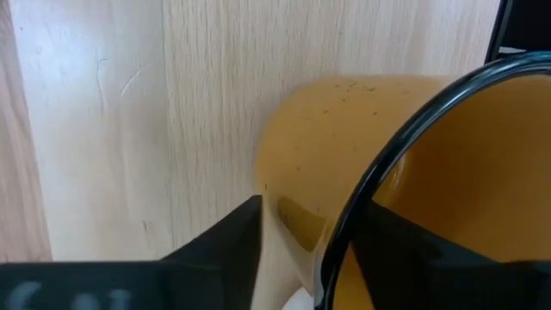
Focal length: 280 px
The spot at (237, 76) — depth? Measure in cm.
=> Approximately 17.9 cm.
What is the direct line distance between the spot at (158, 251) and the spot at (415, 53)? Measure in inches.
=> Approximately 9.5 in.
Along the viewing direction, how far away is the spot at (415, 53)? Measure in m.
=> Approximately 0.213 m.
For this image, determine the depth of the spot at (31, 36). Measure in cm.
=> Approximately 14.2 cm.
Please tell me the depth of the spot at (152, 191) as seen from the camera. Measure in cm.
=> Approximately 18.5 cm.
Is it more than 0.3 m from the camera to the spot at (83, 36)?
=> No.
